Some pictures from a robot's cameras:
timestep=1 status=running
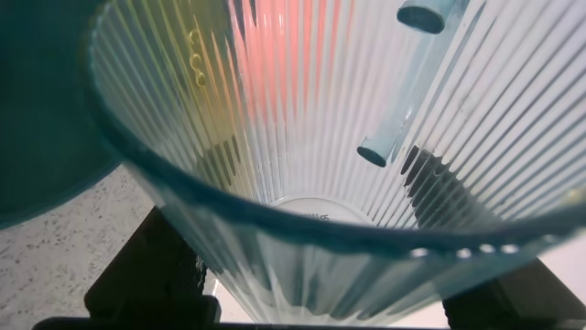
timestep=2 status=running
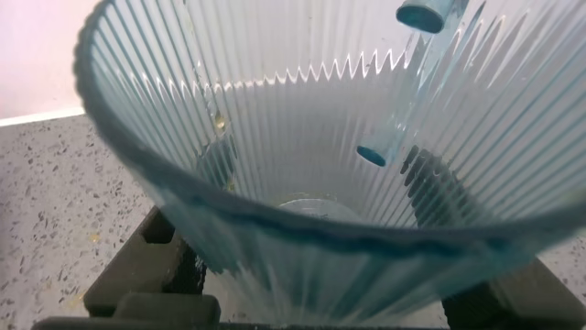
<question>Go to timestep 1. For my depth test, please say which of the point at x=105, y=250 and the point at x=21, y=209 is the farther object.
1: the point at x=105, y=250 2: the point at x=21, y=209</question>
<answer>1: the point at x=105, y=250</answer>
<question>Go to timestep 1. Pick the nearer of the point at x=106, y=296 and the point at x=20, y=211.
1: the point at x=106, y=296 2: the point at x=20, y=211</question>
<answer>1: the point at x=106, y=296</answer>
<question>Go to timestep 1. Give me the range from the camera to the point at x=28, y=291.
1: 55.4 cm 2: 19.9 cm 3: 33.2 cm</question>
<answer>2: 19.9 cm</answer>
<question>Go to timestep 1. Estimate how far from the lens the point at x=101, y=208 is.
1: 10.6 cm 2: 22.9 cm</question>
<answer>2: 22.9 cm</answer>
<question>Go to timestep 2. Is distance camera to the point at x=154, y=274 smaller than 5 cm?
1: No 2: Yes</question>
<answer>1: No</answer>
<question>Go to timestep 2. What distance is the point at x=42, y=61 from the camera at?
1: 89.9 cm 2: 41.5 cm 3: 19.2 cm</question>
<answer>3: 19.2 cm</answer>
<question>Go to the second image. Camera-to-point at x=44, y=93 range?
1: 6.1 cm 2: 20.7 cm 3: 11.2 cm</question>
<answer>2: 20.7 cm</answer>
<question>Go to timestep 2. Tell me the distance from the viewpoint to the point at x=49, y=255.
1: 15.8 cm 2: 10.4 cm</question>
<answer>1: 15.8 cm</answer>
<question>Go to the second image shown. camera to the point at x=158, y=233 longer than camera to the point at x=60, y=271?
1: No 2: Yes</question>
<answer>1: No</answer>
